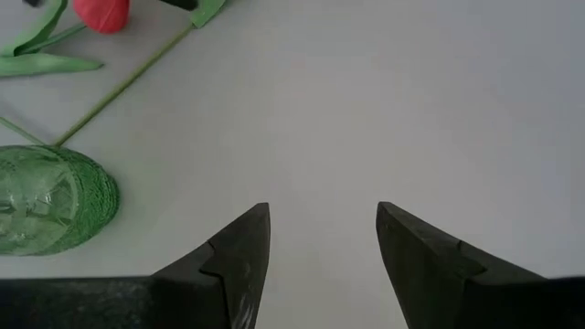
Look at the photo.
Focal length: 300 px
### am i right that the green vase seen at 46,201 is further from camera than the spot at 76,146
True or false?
false

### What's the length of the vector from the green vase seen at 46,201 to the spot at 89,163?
roughly 4.3 cm

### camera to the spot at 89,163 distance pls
roughly 20.9 cm

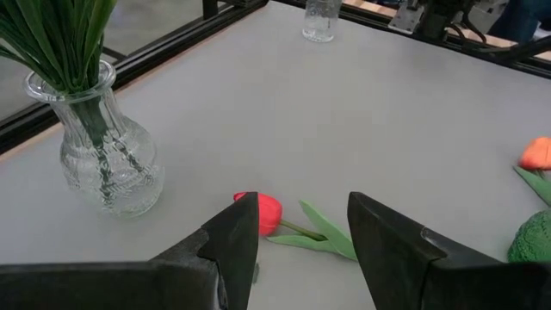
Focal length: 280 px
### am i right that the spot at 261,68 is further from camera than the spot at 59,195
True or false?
true

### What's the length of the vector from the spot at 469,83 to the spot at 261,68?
roughly 36.5 cm

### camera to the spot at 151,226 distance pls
roughly 26.0 cm

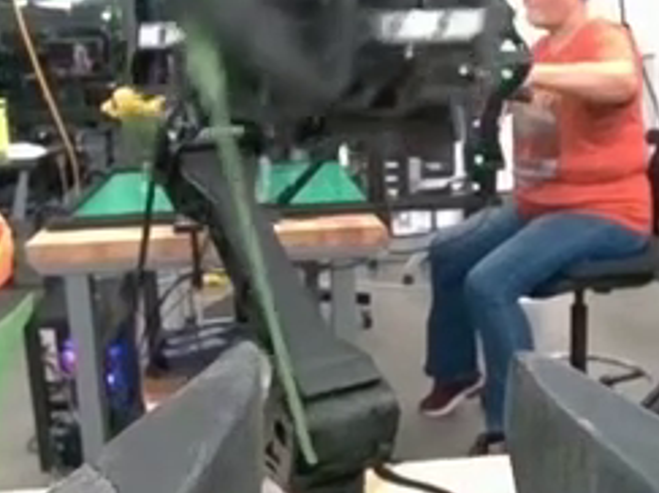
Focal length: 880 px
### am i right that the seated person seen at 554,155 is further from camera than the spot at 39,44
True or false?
false

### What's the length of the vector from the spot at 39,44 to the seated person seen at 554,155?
roughly 244.8 cm

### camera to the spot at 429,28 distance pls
roughly 35.6 cm

